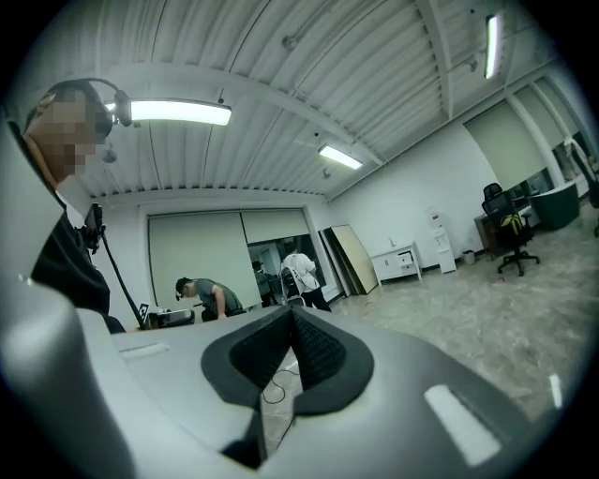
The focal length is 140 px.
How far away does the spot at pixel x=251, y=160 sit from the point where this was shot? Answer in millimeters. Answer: ~2105mm
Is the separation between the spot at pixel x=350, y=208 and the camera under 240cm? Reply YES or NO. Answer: NO
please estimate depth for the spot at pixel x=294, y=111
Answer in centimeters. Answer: ~128.9cm
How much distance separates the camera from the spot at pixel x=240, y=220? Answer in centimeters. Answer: ~287.2cm
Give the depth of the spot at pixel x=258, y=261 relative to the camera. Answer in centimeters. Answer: ~296.6cm
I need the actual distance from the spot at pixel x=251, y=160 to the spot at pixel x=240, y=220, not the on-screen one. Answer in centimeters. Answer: ~127.7cm
